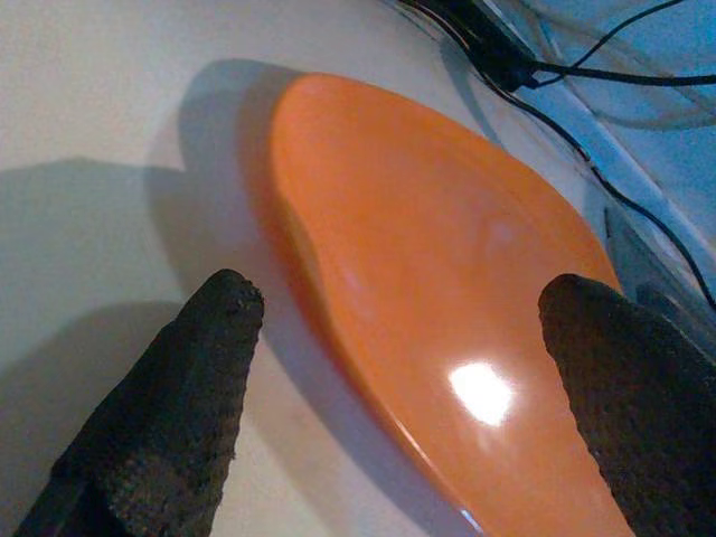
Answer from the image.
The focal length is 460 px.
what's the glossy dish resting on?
It's resting on a pale, off-white flat surface.
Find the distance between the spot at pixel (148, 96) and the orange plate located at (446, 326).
12.7 centimeters.
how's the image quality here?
It's a bit grainy and soft, with a bright glare spot on the dish and visible shadows to the left.
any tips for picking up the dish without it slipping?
Its surface looks smooth and shiny, so grip it by the rim with steady, gentle pressure and keep it level when lifting.
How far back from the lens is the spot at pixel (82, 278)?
10.0 centimeters.
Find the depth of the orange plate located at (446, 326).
16.2 centimeters.
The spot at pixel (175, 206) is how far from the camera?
12.6 centimeters.
